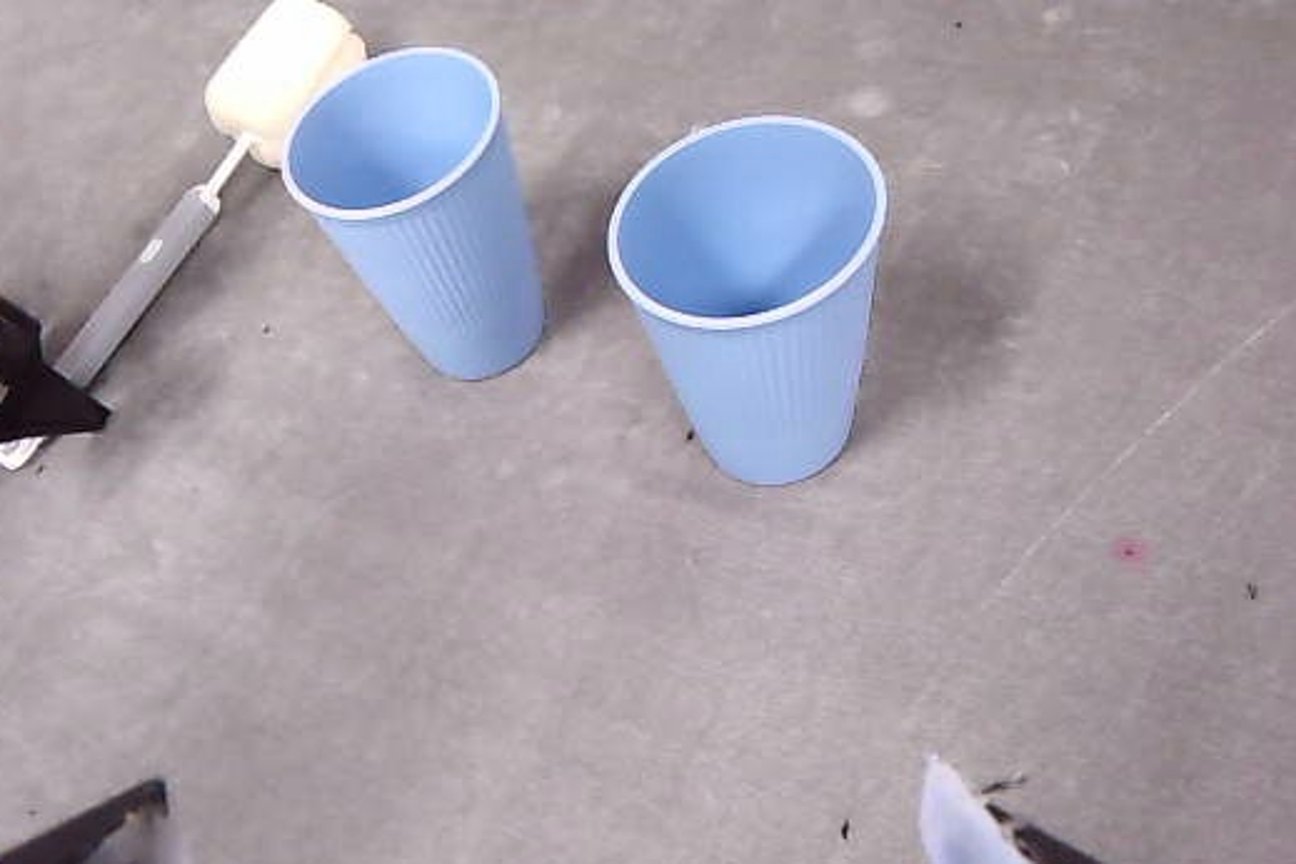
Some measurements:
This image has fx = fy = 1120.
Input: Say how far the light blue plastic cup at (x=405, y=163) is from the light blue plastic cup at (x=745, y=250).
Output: 0.143 m
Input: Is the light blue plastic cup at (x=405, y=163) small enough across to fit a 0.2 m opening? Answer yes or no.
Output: yes
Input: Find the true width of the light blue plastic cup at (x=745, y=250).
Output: 0.078 m
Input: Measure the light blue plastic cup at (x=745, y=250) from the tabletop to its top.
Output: 0.105 m
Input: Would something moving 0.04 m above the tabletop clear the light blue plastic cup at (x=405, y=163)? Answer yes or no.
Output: no
